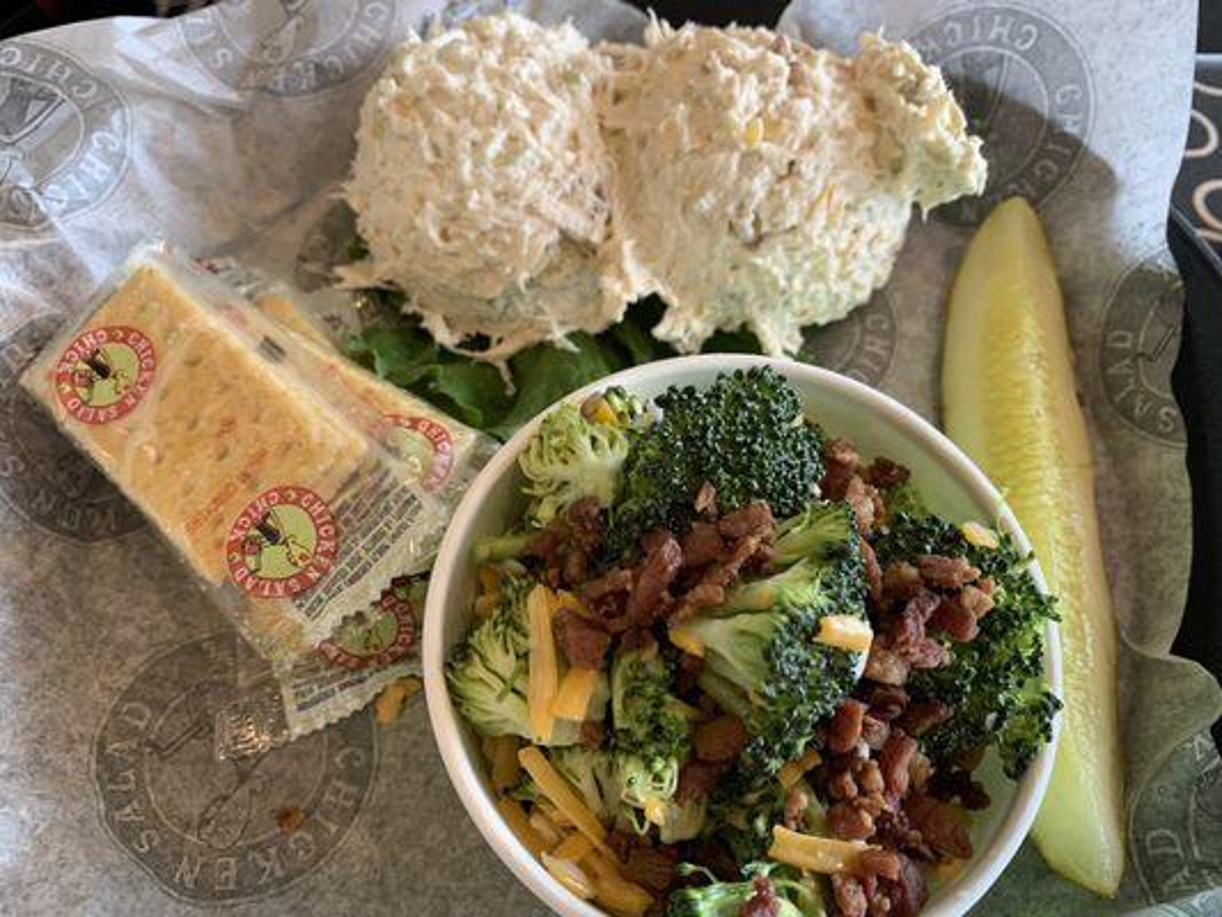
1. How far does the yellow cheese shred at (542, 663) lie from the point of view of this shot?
Around 9.7 inches
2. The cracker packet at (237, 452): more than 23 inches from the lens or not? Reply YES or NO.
NO
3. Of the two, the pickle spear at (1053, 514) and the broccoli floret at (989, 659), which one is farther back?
The pickle spear
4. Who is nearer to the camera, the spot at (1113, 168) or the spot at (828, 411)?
The spot at (828, 411)
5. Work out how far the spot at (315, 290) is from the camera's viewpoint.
Around 13.2 inches
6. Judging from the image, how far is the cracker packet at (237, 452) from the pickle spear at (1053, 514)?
Around 5.9 inches
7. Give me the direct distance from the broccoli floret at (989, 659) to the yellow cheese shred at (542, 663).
Around 2.7 inches
